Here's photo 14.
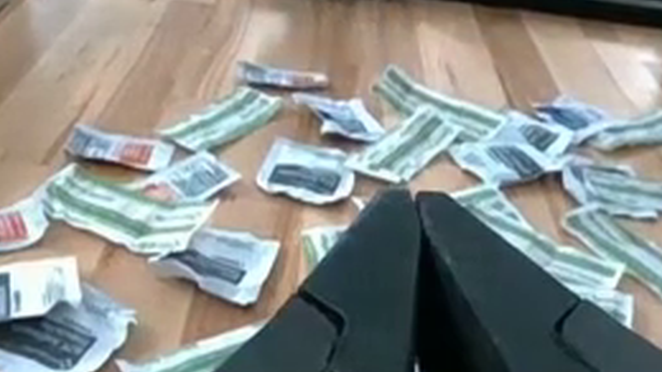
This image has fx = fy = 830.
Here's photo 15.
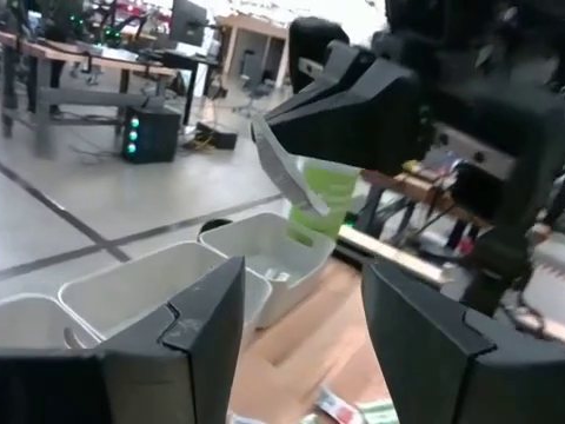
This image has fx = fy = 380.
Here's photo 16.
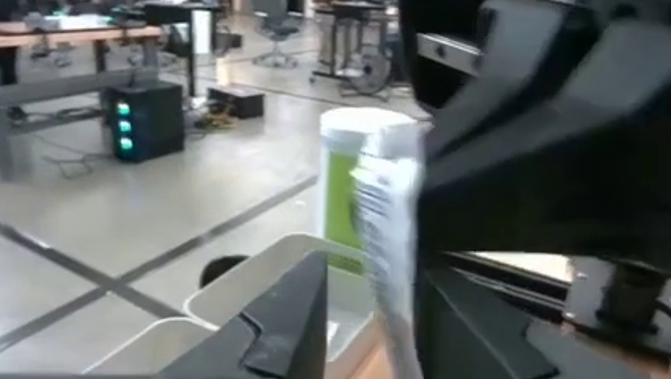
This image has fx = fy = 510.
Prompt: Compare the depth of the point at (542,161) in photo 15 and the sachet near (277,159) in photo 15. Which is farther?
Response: sachet near (277,159) in photo 15

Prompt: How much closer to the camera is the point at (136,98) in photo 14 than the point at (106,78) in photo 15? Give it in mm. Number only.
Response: 3432

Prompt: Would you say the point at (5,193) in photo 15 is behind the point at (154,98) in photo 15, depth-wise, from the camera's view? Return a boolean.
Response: False

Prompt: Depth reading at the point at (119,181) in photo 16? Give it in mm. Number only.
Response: 3207

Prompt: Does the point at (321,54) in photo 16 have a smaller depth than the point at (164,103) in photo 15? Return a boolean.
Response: False

